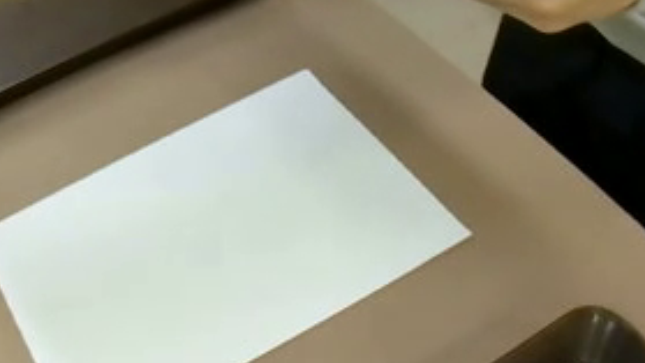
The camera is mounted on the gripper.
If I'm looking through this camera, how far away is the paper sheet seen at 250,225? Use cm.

Roughly 58.1 centimeters from the viewpoint.

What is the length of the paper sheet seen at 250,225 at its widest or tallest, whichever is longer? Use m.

Around 0.291 meters long.

